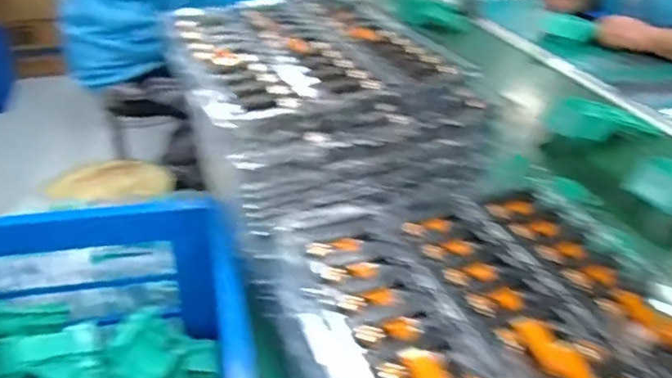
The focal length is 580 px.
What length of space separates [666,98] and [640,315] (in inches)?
36.13

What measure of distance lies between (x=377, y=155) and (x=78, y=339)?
16.23 inches

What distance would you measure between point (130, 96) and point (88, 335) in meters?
1.105

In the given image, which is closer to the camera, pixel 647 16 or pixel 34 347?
pixel 34 347

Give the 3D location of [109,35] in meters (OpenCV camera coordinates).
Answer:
(-0.643, -0.434, 1.664)

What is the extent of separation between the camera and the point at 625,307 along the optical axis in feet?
1.327

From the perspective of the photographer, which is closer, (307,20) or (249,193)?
(249,193)

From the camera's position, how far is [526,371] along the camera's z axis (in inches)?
13.73

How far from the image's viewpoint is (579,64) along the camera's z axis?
1.332m

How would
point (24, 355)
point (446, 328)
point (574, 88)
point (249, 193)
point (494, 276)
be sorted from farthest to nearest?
point (574, 88)
point (24, 355)
point (249, 193)
point (494, 276)
point (446, 328)

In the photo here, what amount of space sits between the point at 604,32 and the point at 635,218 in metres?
0.792

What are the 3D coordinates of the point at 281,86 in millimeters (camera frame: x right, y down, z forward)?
(-53, -101, 575)

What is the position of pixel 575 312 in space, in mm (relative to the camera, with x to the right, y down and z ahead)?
(165, 85, 397)

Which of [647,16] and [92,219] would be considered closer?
[92,219]

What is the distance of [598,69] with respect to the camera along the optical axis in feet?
4.272

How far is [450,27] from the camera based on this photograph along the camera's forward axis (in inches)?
59.56

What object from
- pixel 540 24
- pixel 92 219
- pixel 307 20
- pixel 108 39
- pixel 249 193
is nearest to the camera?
pixel 249 193

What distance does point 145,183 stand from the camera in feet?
4.669

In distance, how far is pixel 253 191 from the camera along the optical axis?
0.515 meters

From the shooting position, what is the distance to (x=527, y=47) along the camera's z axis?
1.418m

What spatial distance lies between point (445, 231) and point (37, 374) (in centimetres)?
43.7

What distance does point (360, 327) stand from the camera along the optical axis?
1.244ft

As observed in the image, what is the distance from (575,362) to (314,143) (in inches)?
10.96
